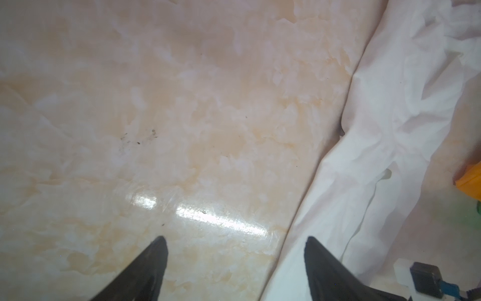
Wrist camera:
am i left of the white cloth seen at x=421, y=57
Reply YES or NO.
YES
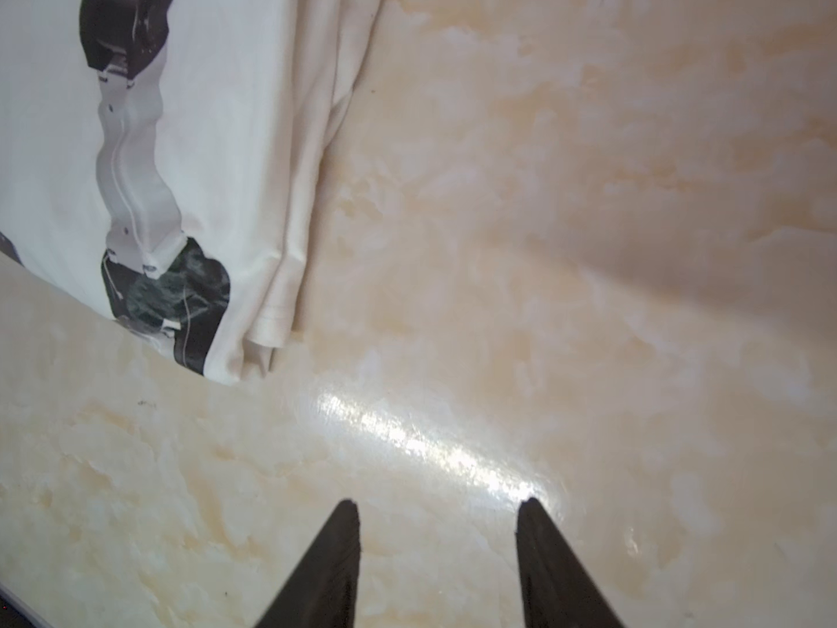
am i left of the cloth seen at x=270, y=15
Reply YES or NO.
NO
